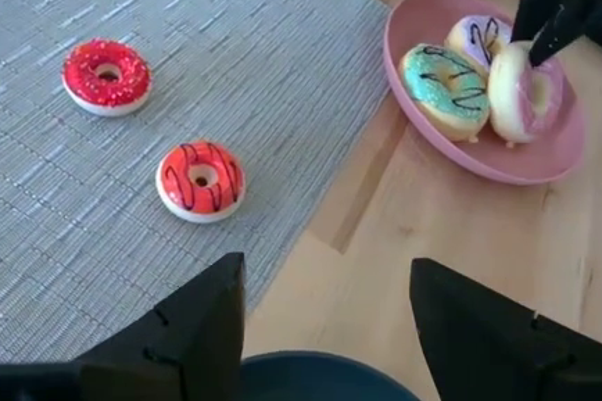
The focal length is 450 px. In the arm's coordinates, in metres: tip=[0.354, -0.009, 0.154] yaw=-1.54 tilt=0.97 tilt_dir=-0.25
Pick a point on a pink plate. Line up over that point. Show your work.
Pink plate: at (568, 151)
Spot straight below the gripper: (200, 383)
Offset right in the picture ≈ 0.292 m
Offset up in the picture ≈ 0.202 m
Picture right, in the arm's axes = (cos(yaw), sin(yaw)) = (cos(-1.54), sin(-1.54)) = (0.031, -1.000)
Picture up, in the arm's axes = (-sin(yaw), cos(yaw)) = (1.000, 0.031)
Move = offset right * picture right + offset up * picture up = 0.292 * (0.031, -1.000) + 0.202 * (1.000, 0.031) = (0.211, -0.286) m
Target = tip + move = (0.354, -0.009) + (0.211, -0.286) = (0.565, -0.295) m
Distance to move = sqrt(0.211^2 + (-0.286)^2) = 0.355 m
Lined up to begin with (within 0.02 m)? 0.355 >= 0.02, so no
